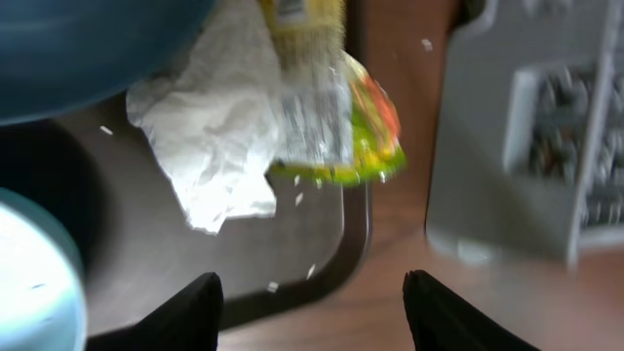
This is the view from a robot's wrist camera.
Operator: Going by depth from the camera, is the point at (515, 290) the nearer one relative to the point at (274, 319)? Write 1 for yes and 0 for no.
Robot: 0
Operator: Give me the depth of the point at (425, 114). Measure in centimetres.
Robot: 23.9 centimetres
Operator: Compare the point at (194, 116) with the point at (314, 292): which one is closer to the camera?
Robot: the point at (194, 116)
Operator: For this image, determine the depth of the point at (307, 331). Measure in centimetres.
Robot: 22.6 centimetres
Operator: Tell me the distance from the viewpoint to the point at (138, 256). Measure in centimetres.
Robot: 17.3 centimetres
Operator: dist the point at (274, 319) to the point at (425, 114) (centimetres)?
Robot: 18.3 centimetres
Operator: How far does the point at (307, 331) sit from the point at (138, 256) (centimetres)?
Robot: 12.5 centimetres
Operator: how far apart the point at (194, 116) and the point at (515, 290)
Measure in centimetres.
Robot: 34.1 centimetres
